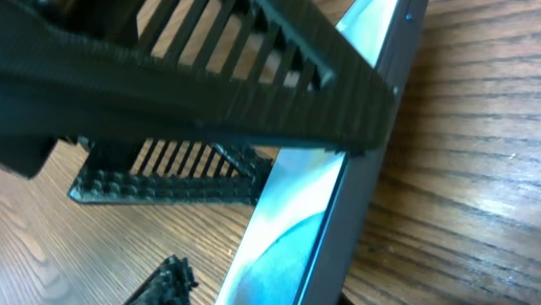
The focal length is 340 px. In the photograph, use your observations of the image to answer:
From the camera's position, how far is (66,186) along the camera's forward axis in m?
0.343

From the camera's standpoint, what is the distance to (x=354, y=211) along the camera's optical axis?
0.243 ft

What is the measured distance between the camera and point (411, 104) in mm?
146

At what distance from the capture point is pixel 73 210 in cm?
31.8

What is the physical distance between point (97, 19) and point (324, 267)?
0.063m

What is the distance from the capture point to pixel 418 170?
138 millimetres

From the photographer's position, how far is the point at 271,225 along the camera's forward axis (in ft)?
0.313

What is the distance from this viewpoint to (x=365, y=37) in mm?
97

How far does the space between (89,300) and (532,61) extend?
308mm

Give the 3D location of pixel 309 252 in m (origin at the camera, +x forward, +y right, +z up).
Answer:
(0.069, 0.008, -0.020)

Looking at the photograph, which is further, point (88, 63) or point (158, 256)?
point (158, 256)

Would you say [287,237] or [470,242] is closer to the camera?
[287,237]

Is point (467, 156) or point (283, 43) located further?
point (467, 156)

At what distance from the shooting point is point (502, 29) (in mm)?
133

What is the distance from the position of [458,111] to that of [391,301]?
0.076m

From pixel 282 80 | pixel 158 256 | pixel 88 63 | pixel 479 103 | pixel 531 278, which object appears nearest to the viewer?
pixel 88 63

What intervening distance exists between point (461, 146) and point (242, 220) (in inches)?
4.28

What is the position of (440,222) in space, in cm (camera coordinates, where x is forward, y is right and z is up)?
(12.8, 6.1, -2.6)

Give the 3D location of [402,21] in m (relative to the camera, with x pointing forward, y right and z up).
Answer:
(0.086, 0.033, 0.033)

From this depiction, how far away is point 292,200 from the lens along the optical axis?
92mm

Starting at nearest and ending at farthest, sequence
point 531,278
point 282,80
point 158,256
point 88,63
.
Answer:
point 88,63, point 282,80, point 531,278, point 158,256

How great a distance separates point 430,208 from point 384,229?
0.063 feet

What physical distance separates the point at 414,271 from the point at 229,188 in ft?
0.250
